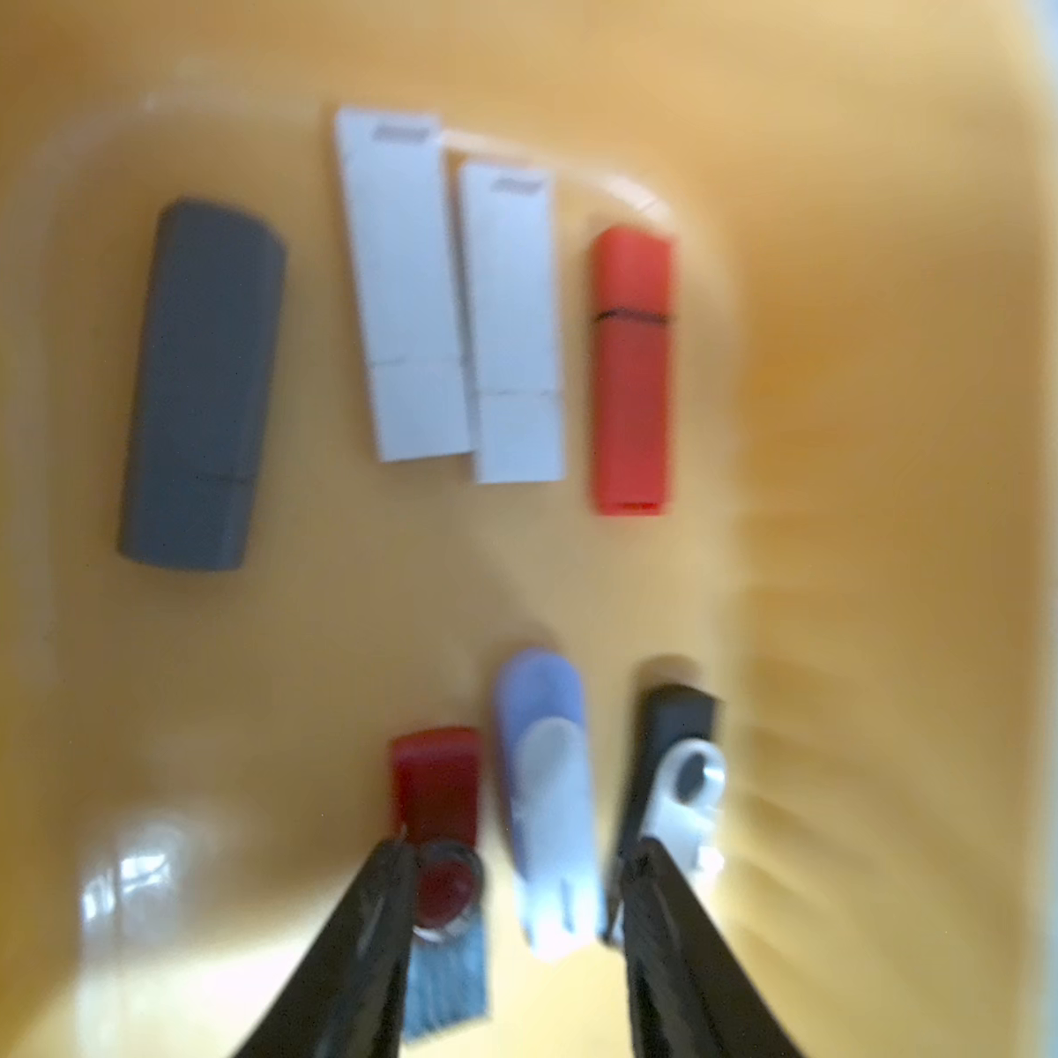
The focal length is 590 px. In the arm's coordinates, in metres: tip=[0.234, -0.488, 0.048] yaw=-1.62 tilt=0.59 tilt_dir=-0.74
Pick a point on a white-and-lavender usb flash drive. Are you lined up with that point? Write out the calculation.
White-and-lavender usb flash drive: pixel (546, 780)
Going straight down, the gripper lands at: (488, 805)
Offset right in the image ~ 0.010 m
Offset up in the image ~ 0.005 m
Image right, in the arm's axes = (cos(yaw), sin(yaw)) = (cos(-1.62), sin(-1.62)) = (-0.049, -0.999)
Image up, in the arm's axes = (-sin(yaw), cos(yaw)) = (0.999, -0.049)
Move = offset right * image right + offset up * image up = 0.010 * (-0.049, -0.999) + 0.005 * (0.999, -0.049) = (0.005, -0.010) m
Target = tip + move = (0.234, -0.488) + (0.005, -0.010) = (0.239, -0.498) m
Distance to move = sqrt(0.005**2 + (-0.010)**2) = 0.011 m
Lined up (within 0.02 m)? 0.011 < 0.02, so yes
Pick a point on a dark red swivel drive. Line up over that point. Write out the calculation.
Dark red swivel drive: pixel (437, 787)
Going straight down, the gripper lands at: (488, 805)
Offset right in the image ~ -0.009 m
Offset up in the image ~ 0.005 m
Image right, in the arm's axes = (cos(yaw), sin(yaw)) = (cos(-1.62), sin(-1.62)) = (-0.049, -0.999)
Image up, in the arm's axes = (-sin(yaw), cos(yaw)) = (0.999, -0.049)
Move = offset right * image right + offset up * image up = -0.009 * (-0.049, -0.999) + 0.005 * (0.999, -0.049) = (0.005, 0.009) m
Target = tip + move = (0.234, -0.488) + (0.005, 0.009) = (0.239, -0.479) m
Distance to move = sqrt(0.005**2 + 0.009**2) = 0.010 m
Lined up already (within 0.02 m)? 0.010 < 0.02, so yes
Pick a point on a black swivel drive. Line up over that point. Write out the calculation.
Black swivel drive: pixel (671, 742)
Going straight down, the gripper lands at: (488, 805)
Offset right in the image ~ 0.041 m
Offset up in the image ~ 0.006 m
Image right, in the arm's axes = (cos(yaw), sin(yaw)) = (cos(-1.62), sin(-1.62)) = (-0.049, -0.999)
Image up, in the arm's axes = (-sin(yaw), cos(yaw)) = (0.999, -0.049)
Move = offset right * image right + offset up * image up = 0.041 * (-0.049, -0.999) + 0.006 * (0.999, -0.049) = (0.004, -0.041) m
Target = tip + move = (0.234, -0.488) + (0.004, -0.041) = (0.238, -0.529) m
Distance to move = sqrt(0.004**2 + (-0.041)**2) = 0.041 m
Lined up already (within 0.02 m)? 0.041 >= 0.02, so no
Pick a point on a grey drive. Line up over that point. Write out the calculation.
Grey drive: pixel (204, 385)
Going straight down, the gripper lands at: (488, 805)
Offset right in the image ~ -0.048 m
Offset up in the image ~ 0.072 m
Image right, in the arm's axes = (cos(yaw), sin(yaw)) = (cos(-1.62), sin(-1.62)) = (-0.049, -0.999)
Image up, in the arm's axes = (-sin(yaw), cos(yaw)) = (0.999, -0.049)
Move = offset right * image right + offset up * image up = -0.048 * (-0.049, -0.999) + 0.072 * (0.999, -0.049) = (0.074, 0.044) m
Target = tip + move = (0.234, -0.488) + (0.074, 0.044) = (0.308, -0.444) m
Distance to move = sqrt(0.074**2 + 0.044**2) = 0.086 m
Lined up already (within 0.02 m)? 0.086 >= 0.02, so no
